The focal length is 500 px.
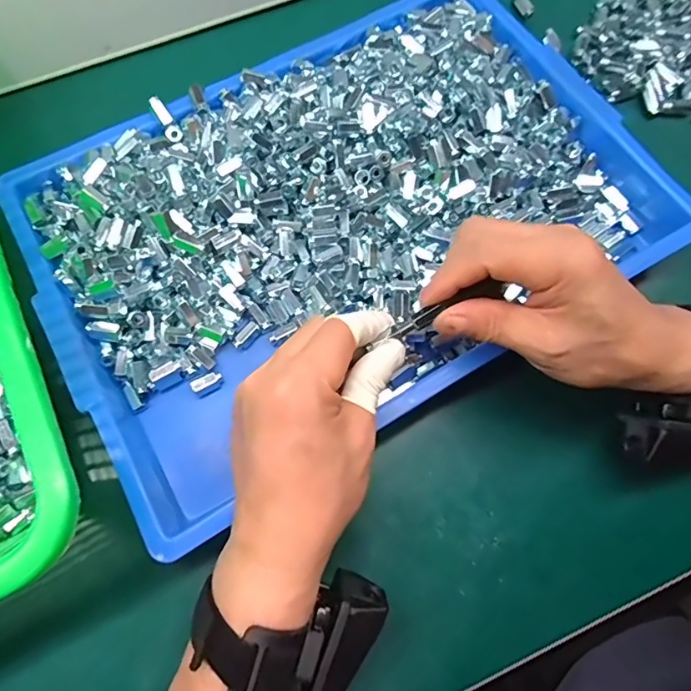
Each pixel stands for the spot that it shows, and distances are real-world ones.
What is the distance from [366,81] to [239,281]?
0.187m

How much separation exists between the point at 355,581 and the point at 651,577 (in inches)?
7.58

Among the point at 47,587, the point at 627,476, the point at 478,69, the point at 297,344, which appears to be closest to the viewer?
the point at 297,344

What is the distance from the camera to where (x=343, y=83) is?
0.373m

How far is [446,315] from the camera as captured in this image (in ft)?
0.925

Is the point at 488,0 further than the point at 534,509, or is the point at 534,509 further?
the point at 488,0

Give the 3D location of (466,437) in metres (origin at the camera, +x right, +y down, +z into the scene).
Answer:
(0.082, 0.062, 0.353)

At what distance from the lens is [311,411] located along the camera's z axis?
0.234 meters

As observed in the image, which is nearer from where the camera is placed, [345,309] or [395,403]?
[395,403]

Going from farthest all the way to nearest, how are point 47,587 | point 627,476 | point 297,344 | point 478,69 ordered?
1. point 478,69
2. point 627,476
3. point 47,587
4. point 297,344

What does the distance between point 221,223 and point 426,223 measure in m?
0.150

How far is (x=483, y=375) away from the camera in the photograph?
35.6cm

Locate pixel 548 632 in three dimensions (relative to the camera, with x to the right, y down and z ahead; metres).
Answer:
(0.120, 0.171, 0.319)

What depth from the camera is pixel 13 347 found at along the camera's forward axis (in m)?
0.235

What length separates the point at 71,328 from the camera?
12.14 inches

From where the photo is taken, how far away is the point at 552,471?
352 mm

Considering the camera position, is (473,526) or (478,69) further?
(478,69)

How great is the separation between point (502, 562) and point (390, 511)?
7.5cm

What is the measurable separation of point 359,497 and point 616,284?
0.172m

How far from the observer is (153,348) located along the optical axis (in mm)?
334

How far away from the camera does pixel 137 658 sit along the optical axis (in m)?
0.302

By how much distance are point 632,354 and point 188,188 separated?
0.959 ft

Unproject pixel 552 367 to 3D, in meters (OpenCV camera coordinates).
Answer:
(0.112, 0.011, 0.280)
